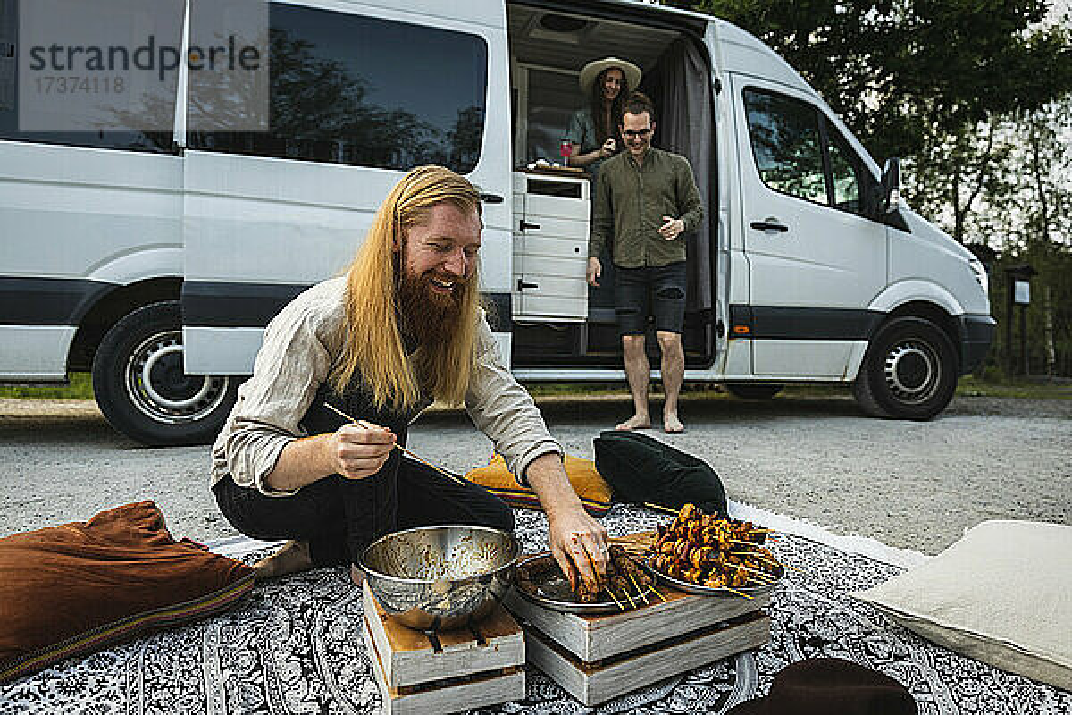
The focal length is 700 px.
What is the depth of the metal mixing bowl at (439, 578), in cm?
141.2
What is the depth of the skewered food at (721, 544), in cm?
143.2
